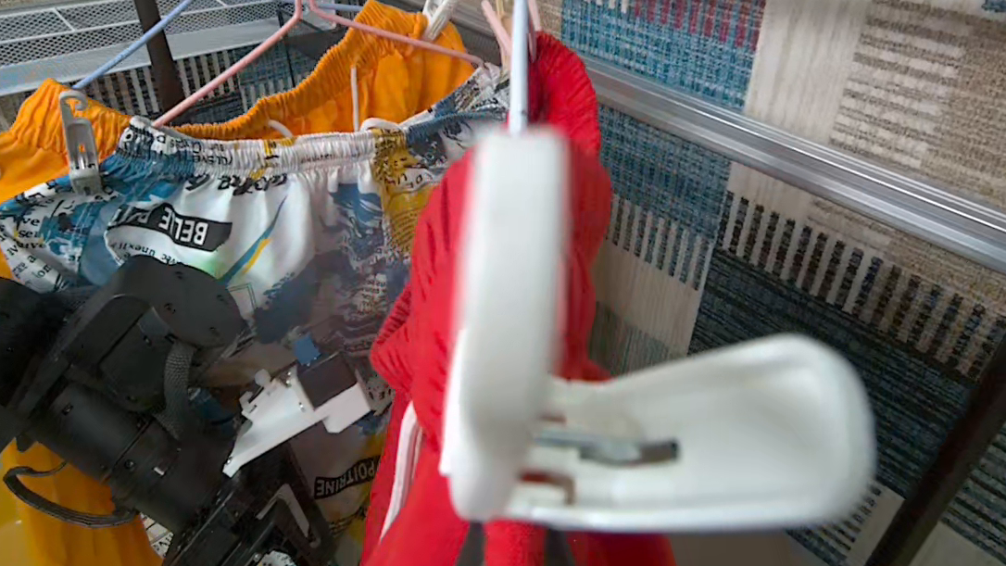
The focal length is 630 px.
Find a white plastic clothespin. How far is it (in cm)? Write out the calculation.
Position in the image: (80, 132)
Edge pixels: (72, 91), (87, 192)
Size in the image = sqrt((87 - 72)**2 + (192 - 91)**2) = 102 px
Actual size ~ 5.9 cm
Depth = focal length * actual size / size in the image = 630 * 5.9 / 102 = 36.4 cm
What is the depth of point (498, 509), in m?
0.077
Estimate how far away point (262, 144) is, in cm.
41.2
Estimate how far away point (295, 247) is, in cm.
42.7
